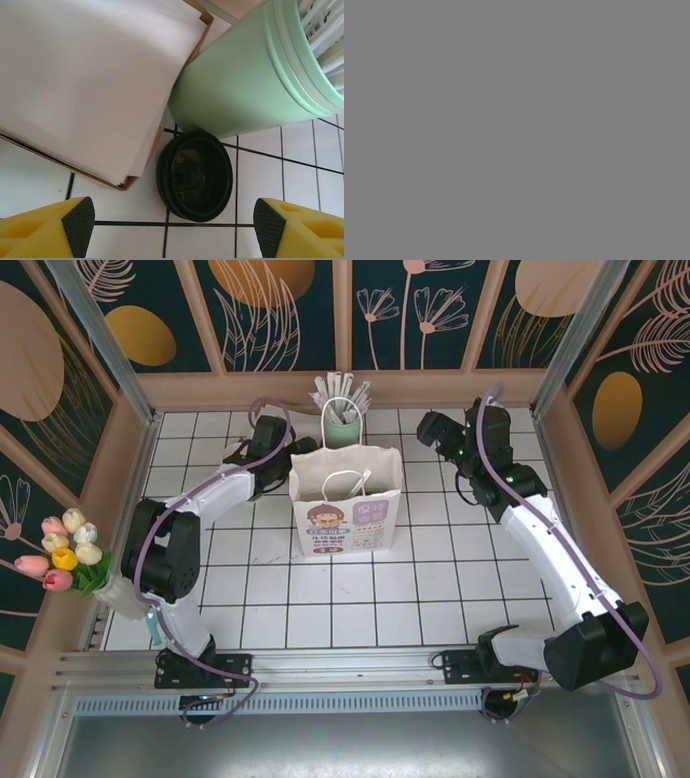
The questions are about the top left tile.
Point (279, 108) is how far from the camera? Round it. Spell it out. Sixteen centimetres.
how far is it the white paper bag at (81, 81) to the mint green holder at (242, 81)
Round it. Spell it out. Twelve centimetres.
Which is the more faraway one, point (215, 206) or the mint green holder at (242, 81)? Point (215, 206).
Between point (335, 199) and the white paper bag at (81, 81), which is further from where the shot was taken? Point (335, 199).
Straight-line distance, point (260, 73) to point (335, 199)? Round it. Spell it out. Thirty-nine centimetres.
